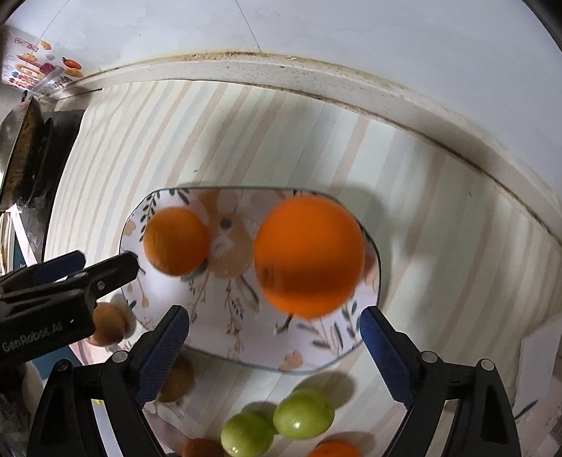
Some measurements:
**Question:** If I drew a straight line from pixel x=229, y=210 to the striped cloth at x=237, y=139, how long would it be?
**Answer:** 8.9 centimetres

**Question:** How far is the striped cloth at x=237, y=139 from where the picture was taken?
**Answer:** 25.5 centimetres

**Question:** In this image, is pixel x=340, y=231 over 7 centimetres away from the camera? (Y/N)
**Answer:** Y

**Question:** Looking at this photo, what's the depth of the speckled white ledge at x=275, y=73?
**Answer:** 21.8 centimetres

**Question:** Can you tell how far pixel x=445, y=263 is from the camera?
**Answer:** 19.0 centimetres

